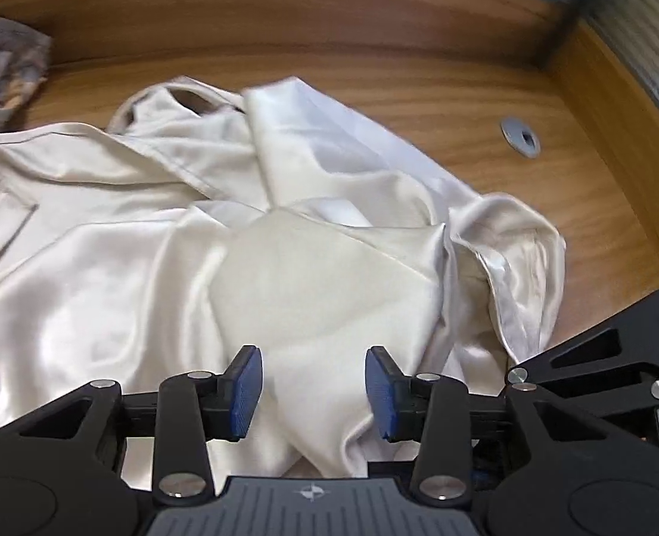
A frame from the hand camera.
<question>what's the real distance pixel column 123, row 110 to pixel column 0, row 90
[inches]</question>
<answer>5.3 in</answer>
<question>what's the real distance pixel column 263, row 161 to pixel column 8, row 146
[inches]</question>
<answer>8.5 in</answer>
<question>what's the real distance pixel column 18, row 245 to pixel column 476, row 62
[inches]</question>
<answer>23.7 in</answer>
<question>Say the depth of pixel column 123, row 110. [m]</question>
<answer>0.319 m</answer>
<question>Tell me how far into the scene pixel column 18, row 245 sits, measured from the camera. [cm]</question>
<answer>26.9 cm</answer>
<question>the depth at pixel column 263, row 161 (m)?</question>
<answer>0.320 m</answer>
